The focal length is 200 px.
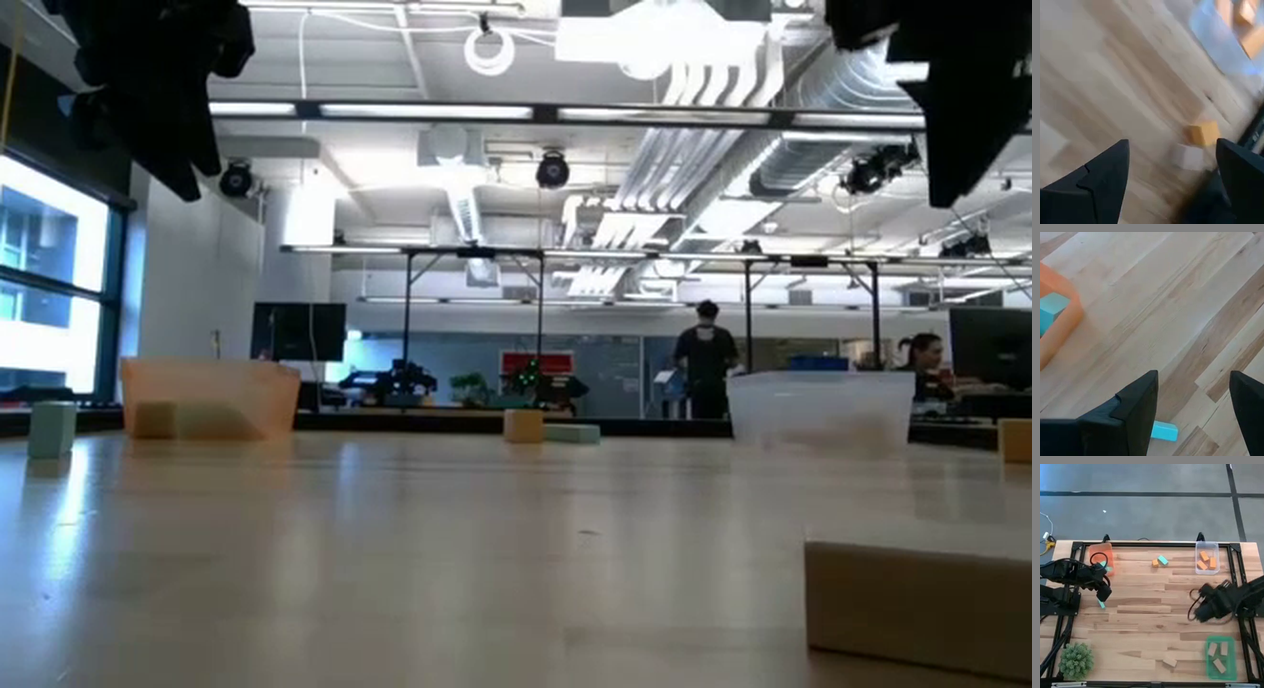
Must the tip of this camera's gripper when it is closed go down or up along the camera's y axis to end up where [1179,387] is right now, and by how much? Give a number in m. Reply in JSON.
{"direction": "down", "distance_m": 0.042}

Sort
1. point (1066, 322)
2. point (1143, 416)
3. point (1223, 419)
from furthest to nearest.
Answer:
point (1223, 419)
point (1066, 322)
point (1143, 416)

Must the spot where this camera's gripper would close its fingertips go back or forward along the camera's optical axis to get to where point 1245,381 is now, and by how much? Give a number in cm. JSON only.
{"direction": "back", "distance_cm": 2.0}

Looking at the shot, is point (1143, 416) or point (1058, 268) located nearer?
point (1143, 416)

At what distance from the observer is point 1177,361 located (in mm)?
285

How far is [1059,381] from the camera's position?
10.87 inches

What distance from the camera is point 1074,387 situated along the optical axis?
27.6 centimetres

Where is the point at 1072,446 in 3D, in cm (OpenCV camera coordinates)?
(-1.4, 1.8, 3.8)

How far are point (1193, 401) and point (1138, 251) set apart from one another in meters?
0.23

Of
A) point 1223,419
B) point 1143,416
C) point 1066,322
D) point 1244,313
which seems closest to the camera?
point 1143,416

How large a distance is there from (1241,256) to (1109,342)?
0.812 feet

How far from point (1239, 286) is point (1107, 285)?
200 millimetres

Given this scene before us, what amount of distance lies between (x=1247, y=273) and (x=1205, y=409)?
0.731 feet

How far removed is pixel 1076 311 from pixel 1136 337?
0.266 ft

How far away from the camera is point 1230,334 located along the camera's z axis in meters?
0.29

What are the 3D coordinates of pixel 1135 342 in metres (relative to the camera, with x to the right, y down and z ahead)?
(-0.022, -0.002, 0.287)

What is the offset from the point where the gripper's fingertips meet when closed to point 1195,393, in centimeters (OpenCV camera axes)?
(3.8, 5.0, 17.3)

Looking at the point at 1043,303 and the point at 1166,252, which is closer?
the point at 1043,303

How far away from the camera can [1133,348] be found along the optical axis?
11.23 inches

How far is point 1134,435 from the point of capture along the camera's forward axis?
6.5cm

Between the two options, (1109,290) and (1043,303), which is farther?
(1109,290)

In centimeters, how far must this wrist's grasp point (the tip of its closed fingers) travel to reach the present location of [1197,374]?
18.3

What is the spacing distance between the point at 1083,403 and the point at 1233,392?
0.23m

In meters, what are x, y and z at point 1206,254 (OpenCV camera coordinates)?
(0.086, -0.141, 0.308)

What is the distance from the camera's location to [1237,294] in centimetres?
30.2

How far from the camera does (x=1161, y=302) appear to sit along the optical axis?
29.6 cm

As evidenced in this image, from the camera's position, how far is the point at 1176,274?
11.89 inches
